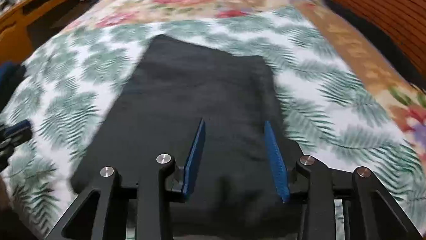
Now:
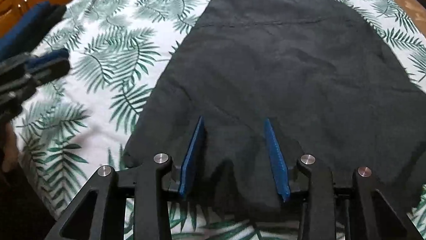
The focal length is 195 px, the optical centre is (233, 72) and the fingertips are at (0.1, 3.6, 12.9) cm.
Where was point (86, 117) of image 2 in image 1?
[55, 169]
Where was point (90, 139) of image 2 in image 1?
[59, 184]
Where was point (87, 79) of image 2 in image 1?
[50, 139]
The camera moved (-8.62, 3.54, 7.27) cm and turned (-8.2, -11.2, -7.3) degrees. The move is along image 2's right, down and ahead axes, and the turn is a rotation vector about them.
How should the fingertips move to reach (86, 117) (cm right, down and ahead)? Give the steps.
In image 1: (55, 169)
Lens distortion: too large to triangulate
Estimated depth: about 18.0 cm
Right of the camera: about -17.8 cm
Down from the camera: about 5.4 cm
From the fingertips = (right, down, depth) - fingertips = (-17.8, 5.4, 18.0) - (0.1, 3.6, 12.9) = (-17.9, 1.8, 5.1) cm
Between the fingers? no
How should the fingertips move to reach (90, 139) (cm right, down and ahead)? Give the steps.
In image 1: (59, 184)
Lens distortion: too large to triangulate
Estimated depth: about 16.0 cm
Right of the camera: about -15.7 cm
Down from the camera: about 7.3 cm
From the fingertips = (right, down, depth) - fingertips = (-15.7, 7.3, 16.0) - (0.1, 3.6, 12.9) = (-15.8, 3.7, 3.1) cm
Between the fingers? no
